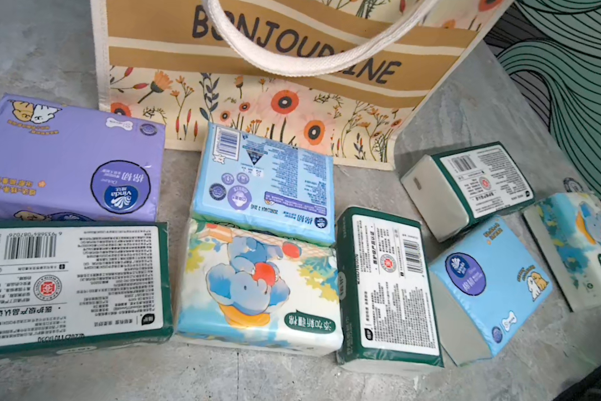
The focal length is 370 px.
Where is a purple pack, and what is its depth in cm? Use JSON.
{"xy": [68, 164], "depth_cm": 29.7}
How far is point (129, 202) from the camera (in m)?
0.30
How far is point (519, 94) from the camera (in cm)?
67.4
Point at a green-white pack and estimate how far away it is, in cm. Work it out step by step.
Position in the image: (61, 289)
Endpoints: (54, 222), (57, 353)
Span in pixels = √((57 − 54)² + (353 − 222)²) = 131 px
Physical span ≈ 8.7 cm
Distance = focal length × physical span ÷ span in pixels = 370 × 8.7 ÷ 131 = 24.6 cm
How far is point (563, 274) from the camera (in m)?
0.49
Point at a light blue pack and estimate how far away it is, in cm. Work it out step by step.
Position in the image: (264, 184)
Endpoints: (200, 170), (333, 198)
Span in pixels = √((333 − 200)² + (198 − 170)²) = 136 px
Physical span ≈ 13.0 cm
Distance = focal length × physical span ÷ span in pixels = 370 × 13.0 ÷ 136 = 35.4 cm
